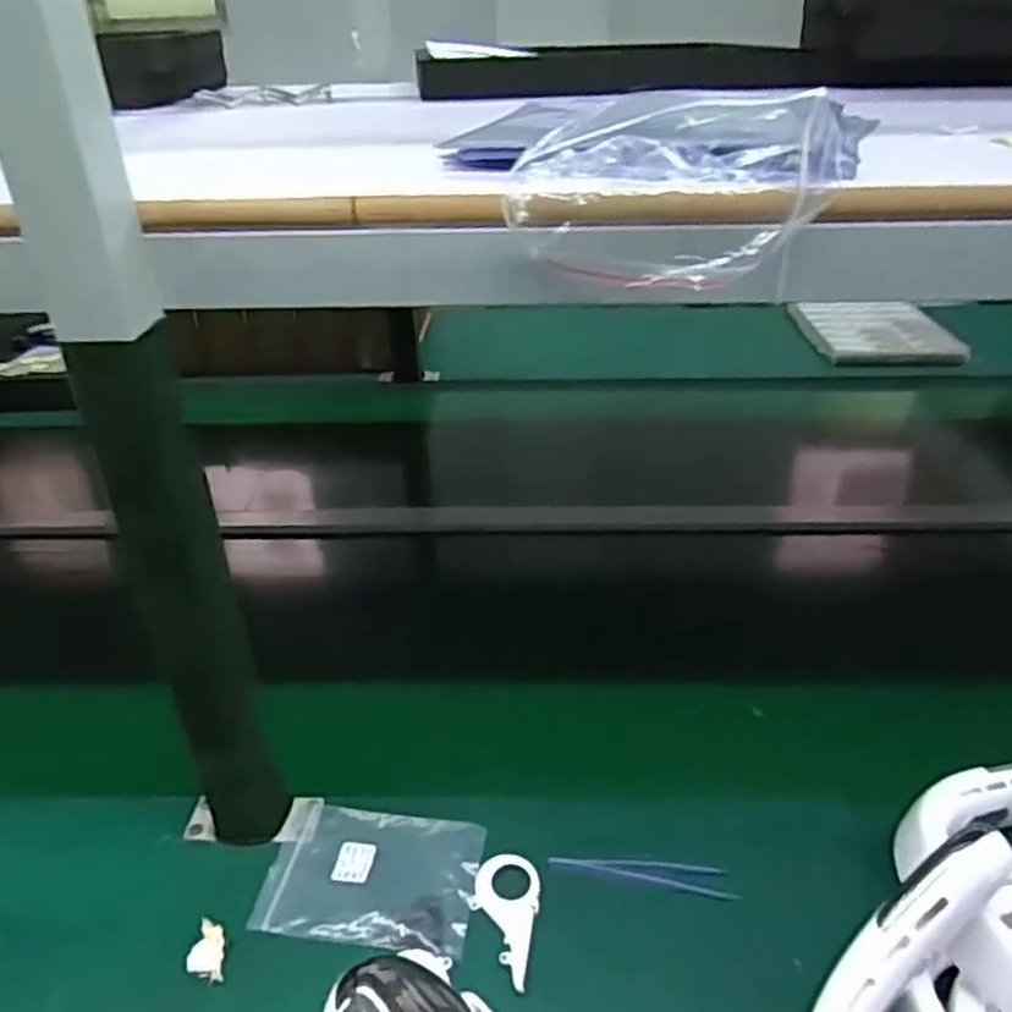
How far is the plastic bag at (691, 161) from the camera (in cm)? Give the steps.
Opposite edges: (514, 173), (858, 168)
Real span ≈ 17.1 cm
Apparent span = sqrt((858 - 514)^2 + (173 - 168)^2) = 344 px
Focal length ≈ 810 px
Distance from the camera = focal length * real span / apparent span = 810 * 17.1 / 344 = 40.3 cm
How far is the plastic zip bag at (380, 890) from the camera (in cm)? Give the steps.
Opposite edges: (267, 873), (473, 904)
Real span ≈ 15.0 cm
Apparent span = sqrt((473 - 267)^2 + (904 - 873)^2) = 208 px
Distance from the camera = focal length * real span / apparent span = 810 * 15.0 / 208 = 58.4 cm
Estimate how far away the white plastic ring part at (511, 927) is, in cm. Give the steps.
Opposite edges: (528, 860), (514, 989)
Real span ≈ 8.9 cm
Apparent span = sqrt((528 - 514)^2 + (989 - 860)^2) = 130 px
Distance from the camera = focal length * real span / apparent span = 810 * 8.9 / 130 = 55.5 cm
